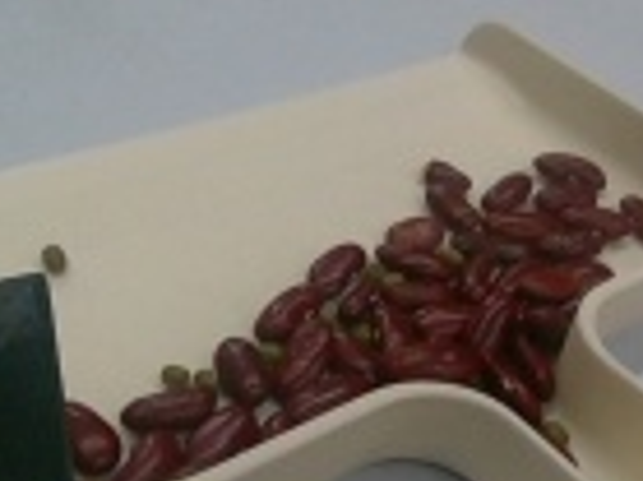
pixel [446, 20] vs pixel [363, 418] depth delta (centimeters) ... 14.8
pixel [529, 469] z-depth (centimeters) ... 15.2
range to the dustpan @ [238, 228] (centimeters) ... 21.2
depth to pixel [293, 150] (centimeters) ... 23.7
direct distance the dustpan @ [238, 228]–pixel [446, 20] (centimeters) ... 12.5
estimated depth of pixel [104, 400] (centimeters) ... 17.3
pixel [358, 275] camera range (centimeters) ... 19.9
